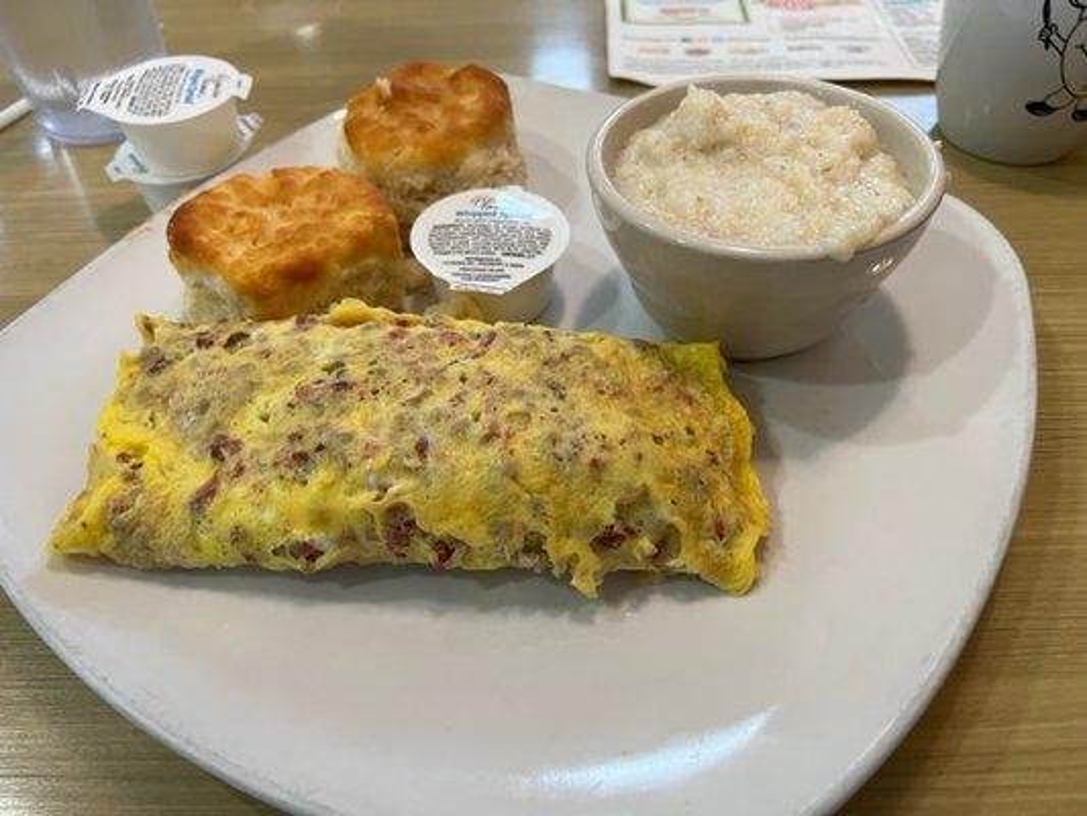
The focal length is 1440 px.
farther from camera: the creamer cup lid at pixel (164, 90) than the bowl of grits at pixel (759, 207)? (Y/N)
Y.

The surface at (492, 282) is further than the surface at (782, 247) by how much?
About 61 millimeters.

What's the z-distance of the golden brown biscuit at pixel (286, 245) from the camera?
About 451 millimeters.

Given the surface at (951, 333) and the surface at (447, 482), return the one farther from the camera.
The surface at (951, 333).

